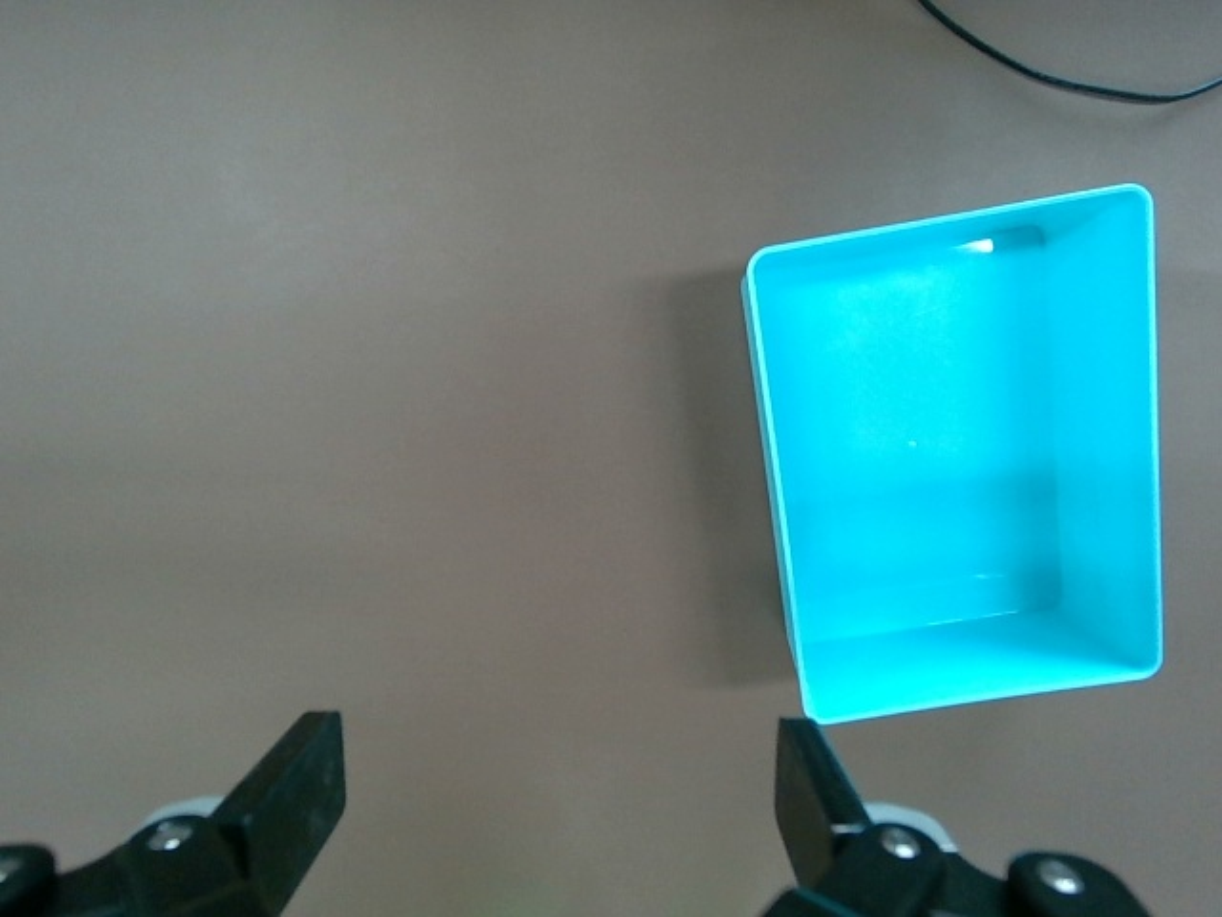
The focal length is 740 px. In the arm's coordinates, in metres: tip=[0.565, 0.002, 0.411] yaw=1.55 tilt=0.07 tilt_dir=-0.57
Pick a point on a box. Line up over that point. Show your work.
Box: pixel (955, 673)
Spot straight below the gripper: (617, 443)
Gap right in the picture ≈ 0.242 m
Gap up in the picture ≈ -0.156 m
Picture right, in the arm's axes = (cos(yaw), sin(yaw)) = (cos(1.55), sin(1.55)) = (0.021, 1.000)
Picture up, in the arm's axes = (-sin(yaw), cos(yaw)) = (-1.000, 0.021)
Move = gap right × picture right + gap up × picture up = 0.242 × (0.021, 1.000) + (-0.156) × (-1.000, 0.021) = (0.161, 0.239) m
New position = tip + move = (0.565, 0.002) + (0.161, 0.239) = (0.726, 0.241) m
Length of the move = √(0.161² + 0.239²) = 0.288 m
Already lined up (within 0.02 m)? 0.288 ≥ 0.02, so no
